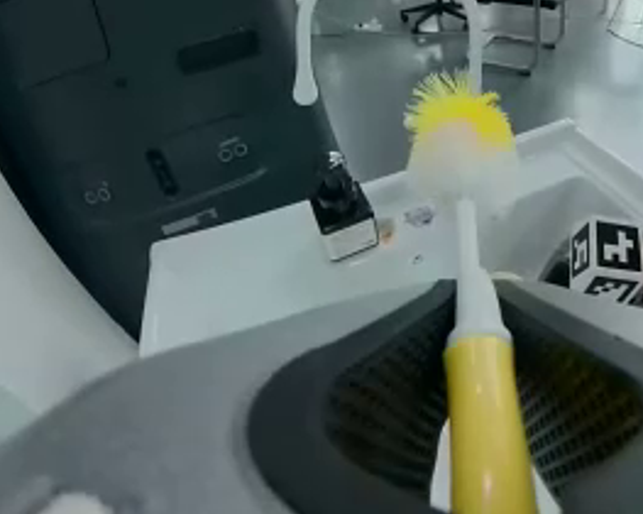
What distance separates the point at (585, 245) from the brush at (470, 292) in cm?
Looks like 32.2 centimeters.

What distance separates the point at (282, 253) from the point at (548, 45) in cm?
Looks like 223.0 centimeters.

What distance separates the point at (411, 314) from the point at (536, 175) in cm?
Looks like 53.0 centimeters.

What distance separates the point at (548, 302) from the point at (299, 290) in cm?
Looks like 43.6 centimeters.

